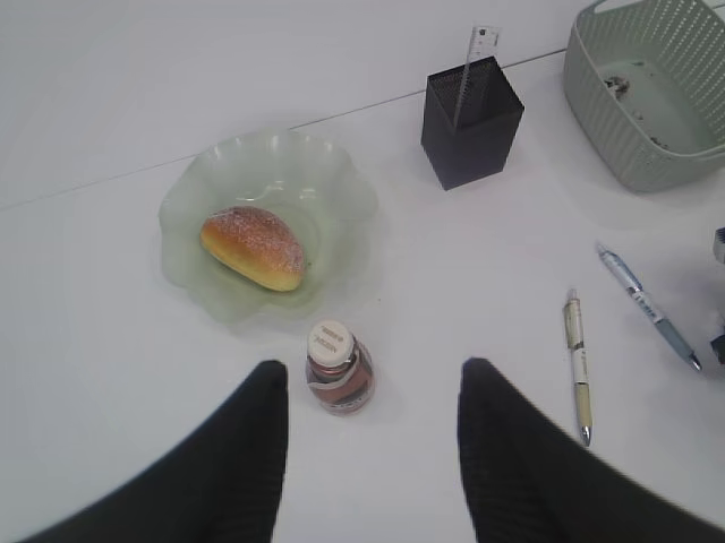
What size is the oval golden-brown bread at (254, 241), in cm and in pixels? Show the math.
Actual size ≈ 10.7 cm
Opposite edges: (211, 216), (303, 271)
Apparent size = √((303 - 211)² + (271 - 216)²) = 107 px
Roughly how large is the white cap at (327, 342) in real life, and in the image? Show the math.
Actual size ≈ 3.2 cm
Opposite edges: (312, 327), (345, 360)
Apparent size = √((345 - 312)² + (360 - 327)²) = 47 px
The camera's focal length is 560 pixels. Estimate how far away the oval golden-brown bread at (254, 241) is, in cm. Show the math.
Depth = focal length · actual size / apparent size = 560 · 10.7 / 107 = 56.0 cm
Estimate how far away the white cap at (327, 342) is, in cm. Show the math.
Depth = focal length · actual size / apparent size = 560 · 3.2 / 47 = 38.1 cm
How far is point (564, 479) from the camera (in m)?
0.07
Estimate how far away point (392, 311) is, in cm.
56.6
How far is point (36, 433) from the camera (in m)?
0.53
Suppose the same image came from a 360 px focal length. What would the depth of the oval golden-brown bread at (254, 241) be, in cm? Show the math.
Depth = focal length · actual size / apparent size = 360 · 10.7 / 107 = 36.0 cm
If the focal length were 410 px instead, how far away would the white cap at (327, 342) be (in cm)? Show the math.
Depth = focal length · actual size / apparent size = 410 · 3.2 / 47 = 27.9 cm
